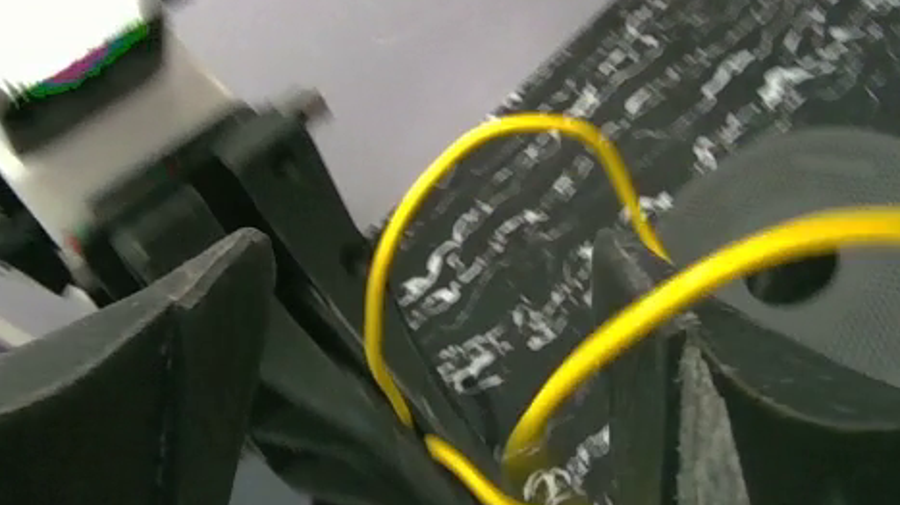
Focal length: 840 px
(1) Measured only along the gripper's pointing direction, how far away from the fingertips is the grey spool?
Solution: roughly 12.9 centimeters
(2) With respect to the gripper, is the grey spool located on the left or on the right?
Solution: right
